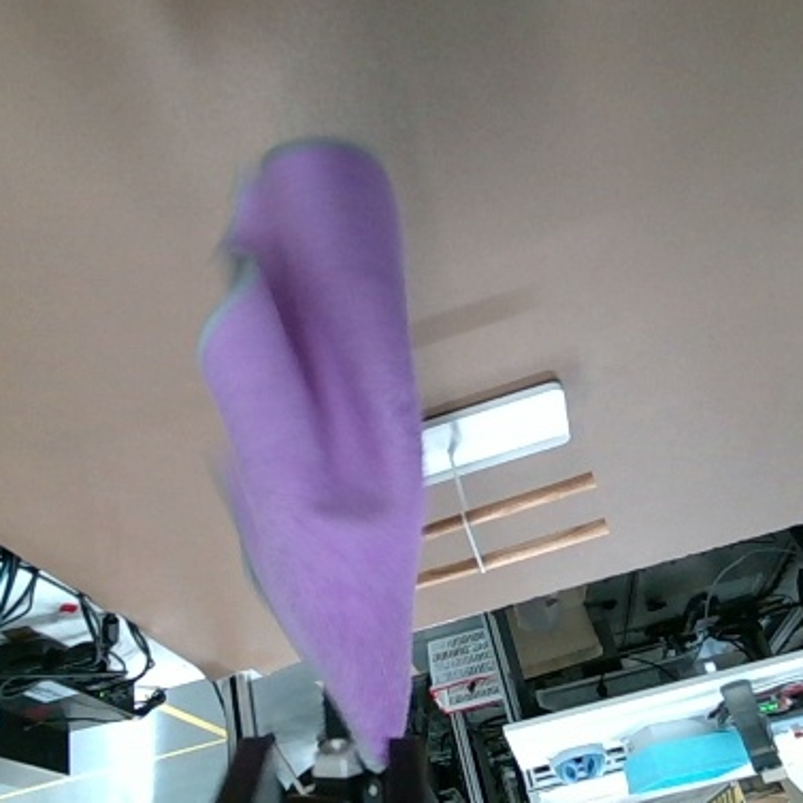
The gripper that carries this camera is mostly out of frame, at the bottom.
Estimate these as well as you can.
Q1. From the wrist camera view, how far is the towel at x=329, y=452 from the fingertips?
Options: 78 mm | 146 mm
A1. 146 mm

